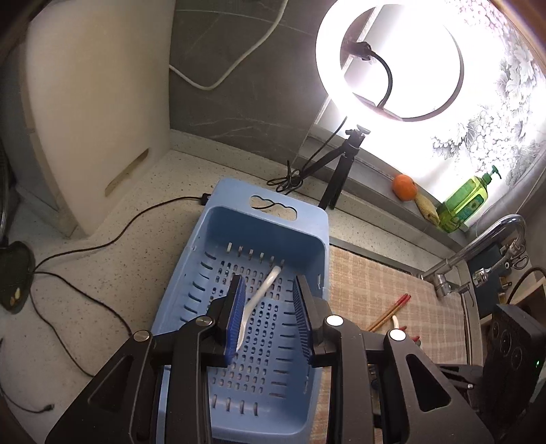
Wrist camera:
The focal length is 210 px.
Measured from the camera, the closer of the surface at (260, 389) and the surface at (107, 261) is the surface at (260, 389).
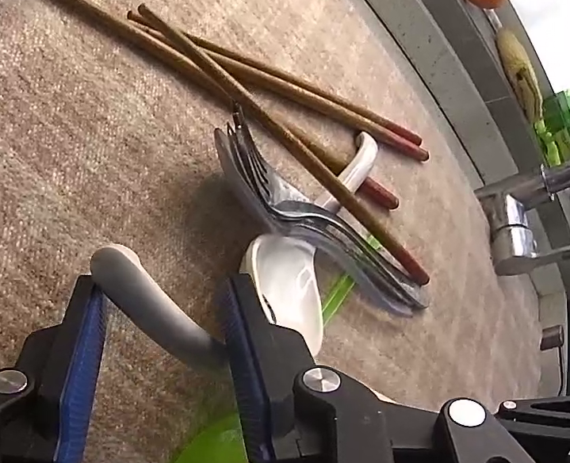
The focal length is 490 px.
Measured from the camera, the closer of the surface at (131, 304) and the surface at (124, 39) is the surface at (131, 304).
